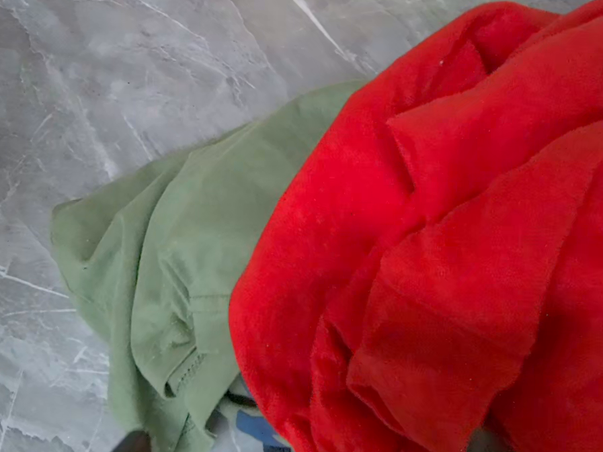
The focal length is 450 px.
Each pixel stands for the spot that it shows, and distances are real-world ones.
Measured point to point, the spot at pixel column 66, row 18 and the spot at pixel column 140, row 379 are 33.7 centimetres apart.
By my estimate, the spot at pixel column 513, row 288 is 11.3 centimetres from the camera.
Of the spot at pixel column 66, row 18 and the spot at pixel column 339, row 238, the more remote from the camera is the spot at pixel column 66, row 18.
